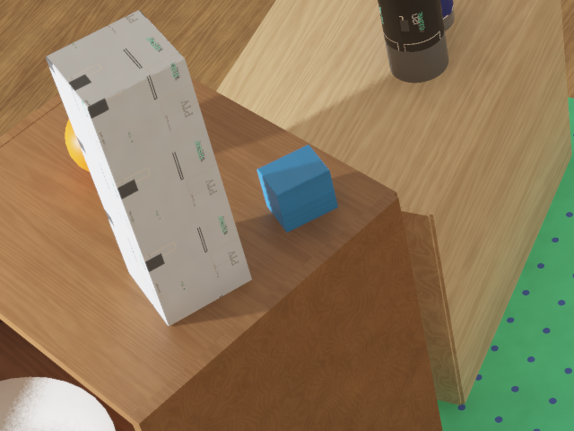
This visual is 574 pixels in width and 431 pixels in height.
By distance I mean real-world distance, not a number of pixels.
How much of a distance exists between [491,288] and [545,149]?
193 millimetres

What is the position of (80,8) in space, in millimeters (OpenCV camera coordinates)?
(-478, -478, 3471)

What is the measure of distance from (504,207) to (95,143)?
0.695 metres

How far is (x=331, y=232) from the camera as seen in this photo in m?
1.118

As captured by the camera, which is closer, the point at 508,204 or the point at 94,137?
the point at 94,137

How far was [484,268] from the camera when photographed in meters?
1.542

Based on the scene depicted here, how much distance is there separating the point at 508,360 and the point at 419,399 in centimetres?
33.1

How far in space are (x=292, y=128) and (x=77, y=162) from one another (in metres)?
0.341

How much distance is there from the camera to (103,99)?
93.6 centimetres

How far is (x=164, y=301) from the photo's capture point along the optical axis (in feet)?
3.493

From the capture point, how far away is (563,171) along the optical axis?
1.764 m

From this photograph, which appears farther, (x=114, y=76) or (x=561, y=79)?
(x=561, y=79)

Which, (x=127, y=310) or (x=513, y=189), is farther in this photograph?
(x=513, y=189)

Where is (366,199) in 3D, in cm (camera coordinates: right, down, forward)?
(6.0, -1.2, 113.5)

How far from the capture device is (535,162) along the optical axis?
5.404ft

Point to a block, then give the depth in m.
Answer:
(298, 188), 1.103 m

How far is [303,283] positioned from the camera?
1090mm

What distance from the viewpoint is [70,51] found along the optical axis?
0.976m
